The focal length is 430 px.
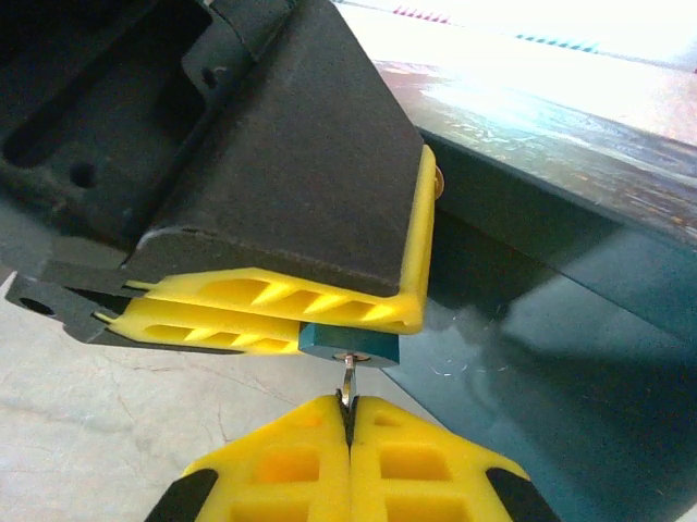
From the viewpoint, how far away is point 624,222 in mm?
75

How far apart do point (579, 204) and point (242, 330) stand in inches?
2.72

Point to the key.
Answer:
(347, 381)

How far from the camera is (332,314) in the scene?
3.02 inches

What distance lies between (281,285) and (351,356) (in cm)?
3.7

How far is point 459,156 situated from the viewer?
0.309 ft

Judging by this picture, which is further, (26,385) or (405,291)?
(26,385)

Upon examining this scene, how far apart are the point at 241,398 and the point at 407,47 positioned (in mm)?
418

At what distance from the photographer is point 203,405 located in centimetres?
17.2

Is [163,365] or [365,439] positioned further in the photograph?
[163,365]

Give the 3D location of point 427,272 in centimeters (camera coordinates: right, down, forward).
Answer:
(1.5, 0.2, 7.5)

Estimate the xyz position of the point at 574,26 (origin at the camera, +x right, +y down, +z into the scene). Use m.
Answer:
(0.241, -0.246, 0.442)

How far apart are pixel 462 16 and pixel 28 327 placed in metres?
0.535

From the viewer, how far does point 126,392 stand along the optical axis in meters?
0.178

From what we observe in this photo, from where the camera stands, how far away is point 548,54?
422 mm

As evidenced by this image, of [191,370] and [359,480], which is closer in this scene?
[359,480]

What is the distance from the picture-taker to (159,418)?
169mm

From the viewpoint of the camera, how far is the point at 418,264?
6.9cm
